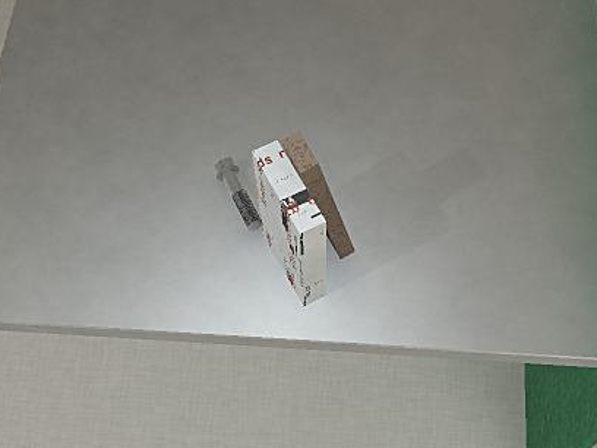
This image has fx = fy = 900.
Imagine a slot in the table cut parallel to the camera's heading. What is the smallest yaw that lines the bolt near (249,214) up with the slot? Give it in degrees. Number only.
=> 22
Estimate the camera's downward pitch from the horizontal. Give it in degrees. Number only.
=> 62
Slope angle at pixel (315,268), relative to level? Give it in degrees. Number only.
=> 90
